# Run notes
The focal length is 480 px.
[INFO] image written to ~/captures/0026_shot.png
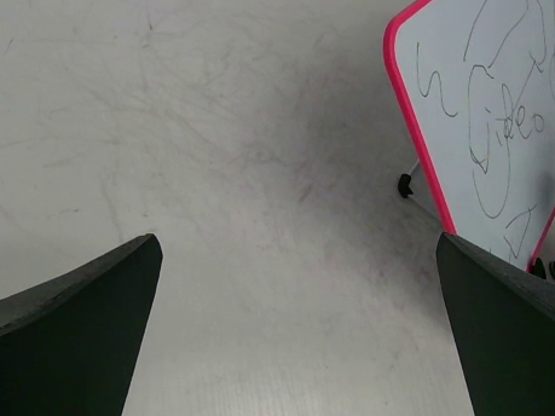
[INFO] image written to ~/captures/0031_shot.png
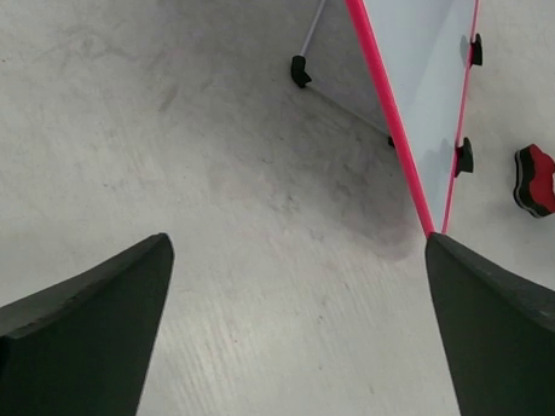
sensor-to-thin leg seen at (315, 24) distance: 0.388 m
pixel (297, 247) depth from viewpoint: 0.302 m
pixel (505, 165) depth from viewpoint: 0.452 m
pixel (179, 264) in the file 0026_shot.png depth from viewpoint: 0.372 m
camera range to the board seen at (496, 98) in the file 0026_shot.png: 0.387 m
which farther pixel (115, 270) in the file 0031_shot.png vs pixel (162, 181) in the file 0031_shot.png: pixel (162, 181) in the file 0031_shot.png
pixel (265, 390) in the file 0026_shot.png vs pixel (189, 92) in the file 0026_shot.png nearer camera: pixel (265, 390) in the file 0026_shot.png
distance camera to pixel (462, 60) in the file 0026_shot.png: 0.346 m
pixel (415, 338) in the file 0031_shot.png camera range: 0.319 m
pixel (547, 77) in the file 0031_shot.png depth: 0.573 m
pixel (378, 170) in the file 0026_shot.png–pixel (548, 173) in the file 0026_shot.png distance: 0.178 m
